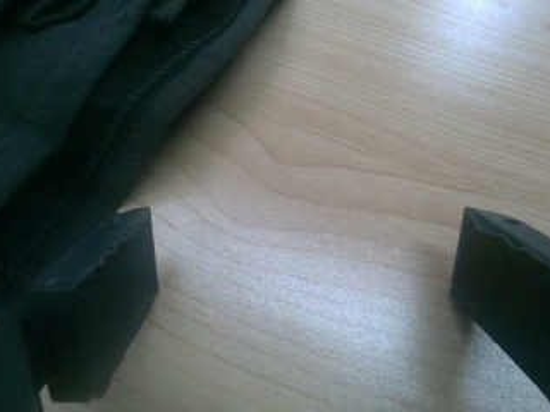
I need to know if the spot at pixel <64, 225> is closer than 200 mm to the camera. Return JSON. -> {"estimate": true}
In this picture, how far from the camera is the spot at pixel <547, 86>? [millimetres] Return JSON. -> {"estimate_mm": 138}
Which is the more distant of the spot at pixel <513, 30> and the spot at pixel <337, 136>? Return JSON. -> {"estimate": "spot at pixel <513, 30>"}
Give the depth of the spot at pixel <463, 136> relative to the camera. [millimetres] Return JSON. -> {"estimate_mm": 129}
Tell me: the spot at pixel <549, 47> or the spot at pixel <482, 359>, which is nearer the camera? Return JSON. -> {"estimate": "spot at pixel <482, 359>"}
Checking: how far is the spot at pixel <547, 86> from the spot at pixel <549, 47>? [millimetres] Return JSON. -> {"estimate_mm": 22}
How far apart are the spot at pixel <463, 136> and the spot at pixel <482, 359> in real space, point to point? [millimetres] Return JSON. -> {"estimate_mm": 72}
